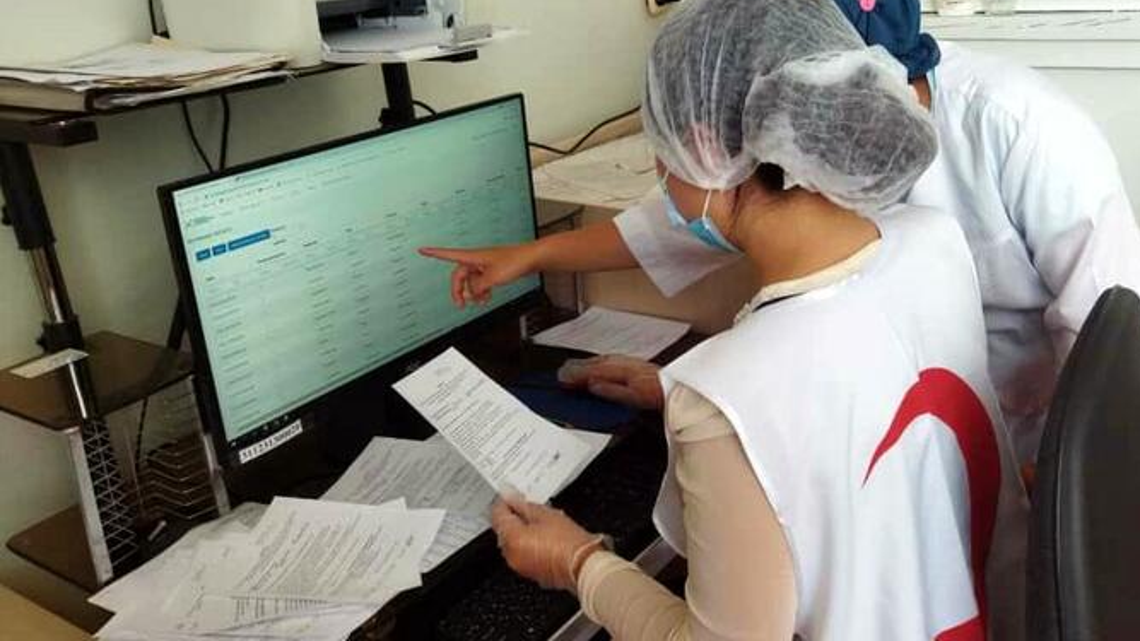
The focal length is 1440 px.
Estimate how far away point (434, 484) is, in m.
1.635
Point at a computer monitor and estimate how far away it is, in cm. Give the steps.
Location: (340, 264)
Opposite edges: (197, 363), (525, 134)
Size in the image = √((525 - 197)² + (363 - 134)²) = 400 px
Actual size ≈ 45.7 cm
Distance from the camera = focal length × actual size / size in the image = 1440 × 45.7 / 400 = 164.5 cm
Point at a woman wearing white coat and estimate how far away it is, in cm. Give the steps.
Location: (975, 180)
Opposite edges: (446, 252), (1134, 216)
Size in the image = √((1134 - 446)² + (252 - 216)²) = 689 px
Actual size ≈ 79.6 cm
Distance from the camera = focal length × actual size / size in the image = 1440 × 79.6 / 689 = 166.4 cm
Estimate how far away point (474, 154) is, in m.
1.844
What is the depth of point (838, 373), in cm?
130.8
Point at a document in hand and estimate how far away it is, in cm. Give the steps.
Location: (498, 429)
Opposite edges: (411, 375), (575, 477)
Size in the image = √((575 - 411)² + (477 - 375)²) = 193 px
Actual size ≈ 22.0 cm
Distance from the camera = focal length × actual size / size in the image = 1440 × 22.0 / 193 = 164.1 cm
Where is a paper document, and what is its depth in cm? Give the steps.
Location: (325, 552)
Opposite edges: (204, 556), (434, 537)
Size in the image = √((434 - 204)² + (556 - 537)²) = 231 px
Actual size ≈ 24.1 cm
Distance from the camera = focal length × actual size / size in the image = 1440 × 24.1 / 231 = 150.2 cm
